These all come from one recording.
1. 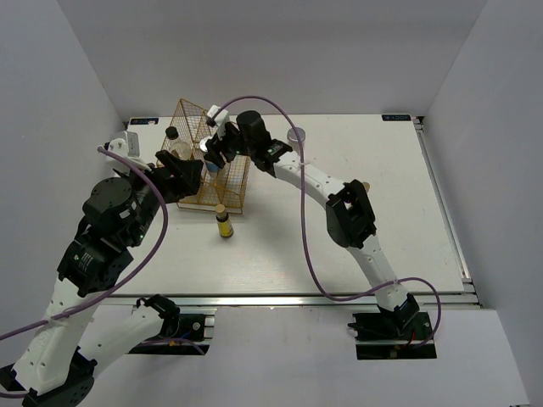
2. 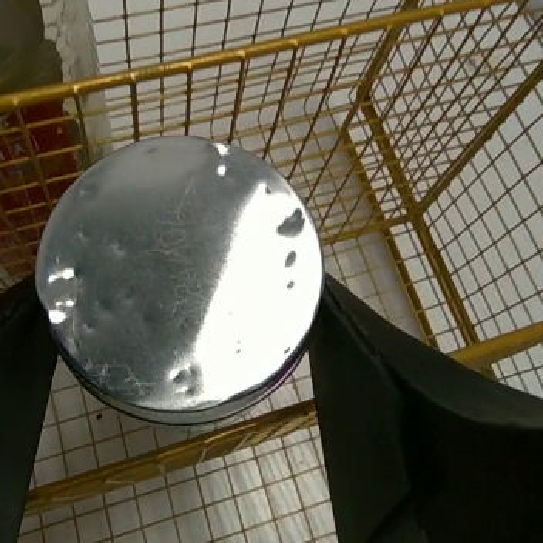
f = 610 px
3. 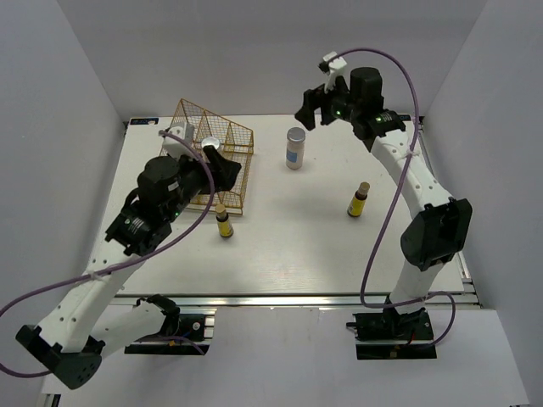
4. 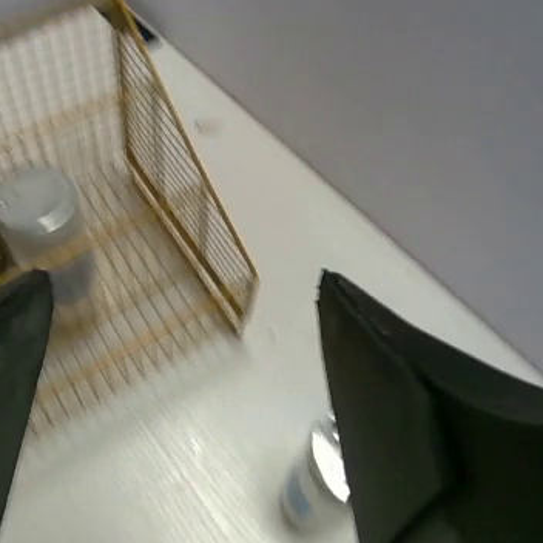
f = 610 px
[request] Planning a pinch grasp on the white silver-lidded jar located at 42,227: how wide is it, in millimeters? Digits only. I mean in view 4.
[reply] 56
